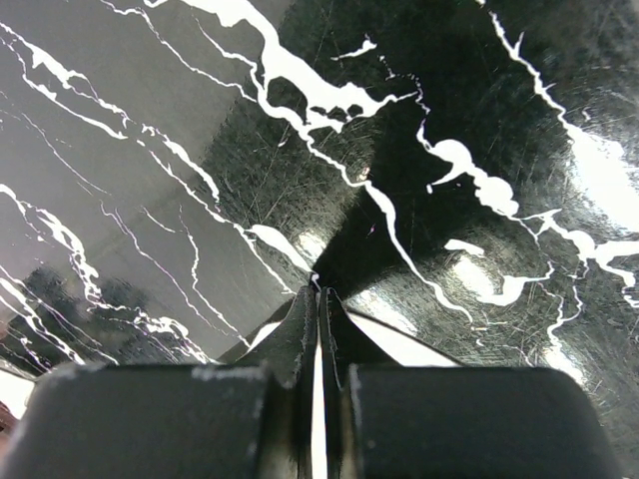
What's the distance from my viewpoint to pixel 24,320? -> 28.3 cm.
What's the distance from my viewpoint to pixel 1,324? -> 30.6 cm.
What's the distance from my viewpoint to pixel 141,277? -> 19.2 cm.
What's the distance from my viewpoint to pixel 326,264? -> 14.2 cm.
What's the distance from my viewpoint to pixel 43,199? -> 18.3 cm.
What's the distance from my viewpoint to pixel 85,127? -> 14.5 cm.
